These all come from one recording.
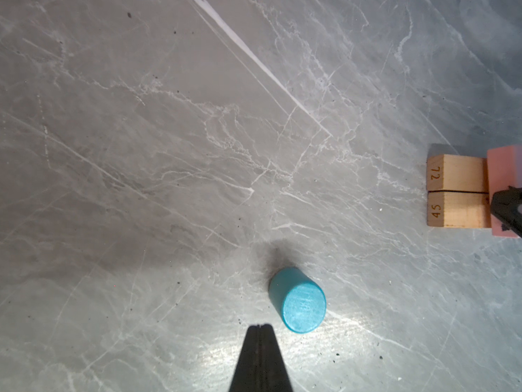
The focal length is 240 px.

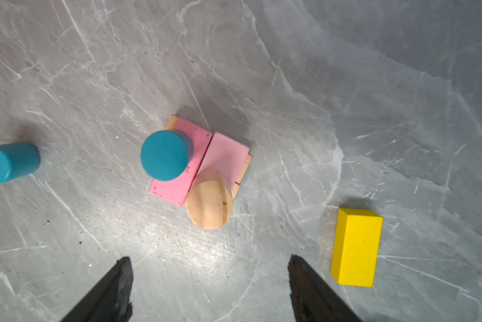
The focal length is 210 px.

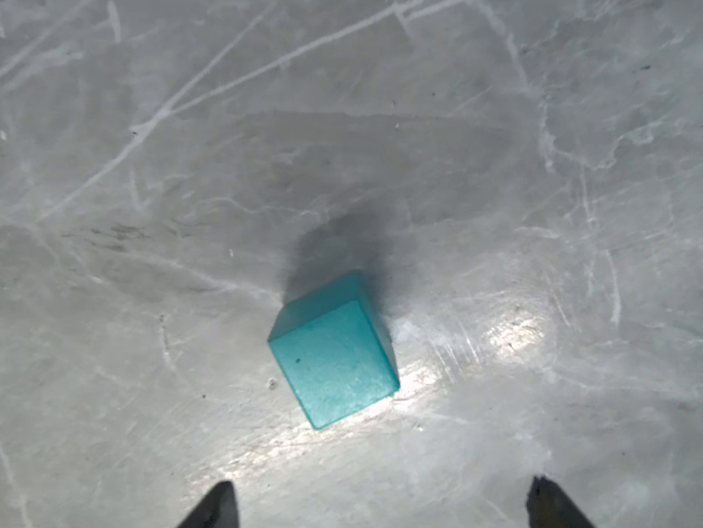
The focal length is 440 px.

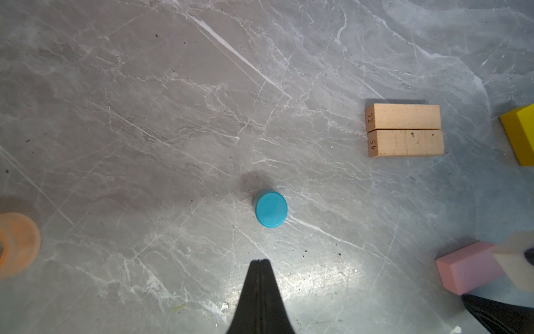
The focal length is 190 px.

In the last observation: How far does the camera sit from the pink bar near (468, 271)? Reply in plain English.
The camera's distance to the pink bar near (468, 271) comes out to 0.190 meters.
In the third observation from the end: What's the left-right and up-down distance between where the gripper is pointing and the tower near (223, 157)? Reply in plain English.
Aligning the claw with the tower near (223, 157) in the tool frame takes 0.011 meters to the right and 0.008 meters up.
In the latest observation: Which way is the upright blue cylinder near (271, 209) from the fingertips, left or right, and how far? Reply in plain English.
For the fingers to line up with the upright blue cylinder near (271, 209), the hand should shift 0.011 meters to the right.
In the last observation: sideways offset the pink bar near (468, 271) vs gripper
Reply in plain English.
The TCP must translate sideways to align with the pink bar near (468, 271), by 0.213 meters to the right.
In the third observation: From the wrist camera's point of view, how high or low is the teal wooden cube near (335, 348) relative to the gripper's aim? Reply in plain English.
The up/down move of the end effector in its own frame that lines it up with the teal wooden cube near (335, 348) is 0.007 meters up.
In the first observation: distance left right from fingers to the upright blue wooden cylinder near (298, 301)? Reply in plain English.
Taken left-right from the claw, the upright blue wooden cylinder near (298, 301) is located 0.023 meters to the right.
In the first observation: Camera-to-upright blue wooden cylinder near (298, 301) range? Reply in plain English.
The range from the camera to the upright blue wooden cylinder near (298, 301) is 0.137 meters.
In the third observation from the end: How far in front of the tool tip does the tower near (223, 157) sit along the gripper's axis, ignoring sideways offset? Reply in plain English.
Along where the gripper points, the separation between its tips and the tower near (223, 157) is 0.079 meters.
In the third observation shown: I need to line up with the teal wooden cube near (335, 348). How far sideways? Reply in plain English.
The off-center distance of the teal wooden cube near (335, 348) from the gripper centerline is 0.013 meters to the left.
